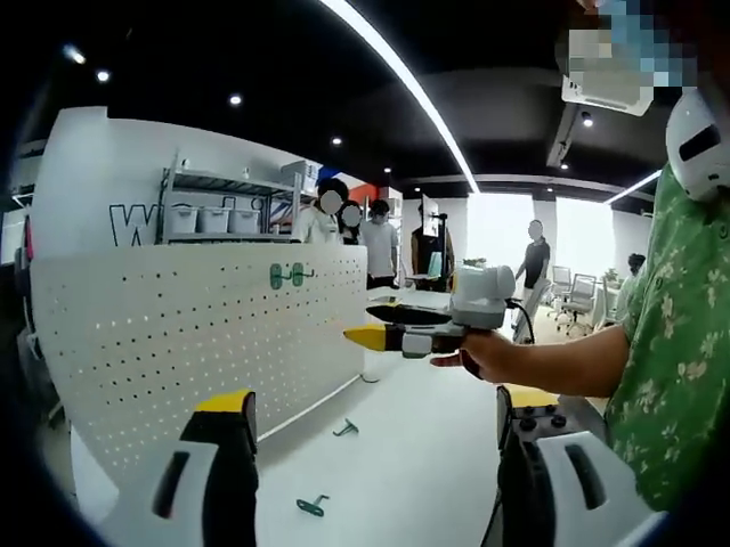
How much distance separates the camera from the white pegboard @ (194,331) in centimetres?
26.6
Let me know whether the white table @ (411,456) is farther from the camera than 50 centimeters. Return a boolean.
False
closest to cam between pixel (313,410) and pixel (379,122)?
pixel (313,410)
